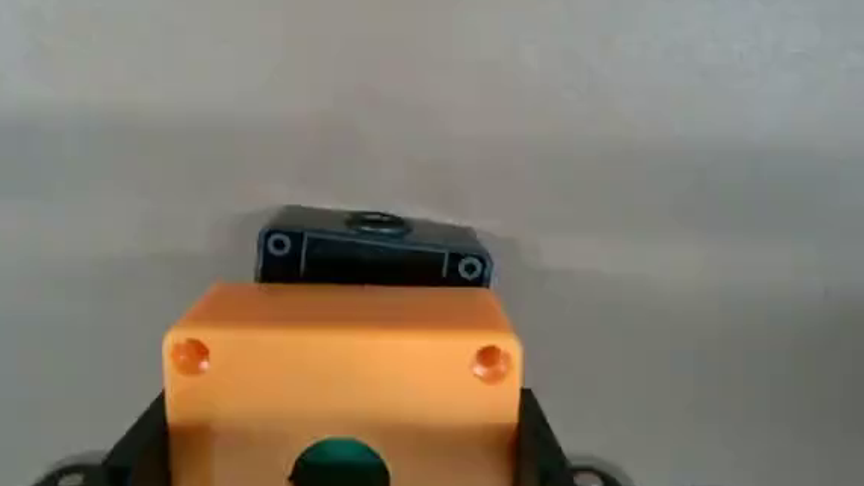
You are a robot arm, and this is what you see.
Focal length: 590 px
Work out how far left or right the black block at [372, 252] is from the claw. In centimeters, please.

right by 0.5

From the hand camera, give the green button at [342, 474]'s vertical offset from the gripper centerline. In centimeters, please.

down by 0.3

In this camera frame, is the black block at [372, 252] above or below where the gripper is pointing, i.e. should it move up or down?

up

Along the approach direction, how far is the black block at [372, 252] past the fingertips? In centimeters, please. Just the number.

2.2

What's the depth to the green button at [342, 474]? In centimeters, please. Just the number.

12.8

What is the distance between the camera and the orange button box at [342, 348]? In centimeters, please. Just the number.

12.3

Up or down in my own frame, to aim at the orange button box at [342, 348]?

up

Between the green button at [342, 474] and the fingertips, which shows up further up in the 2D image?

the fingertips

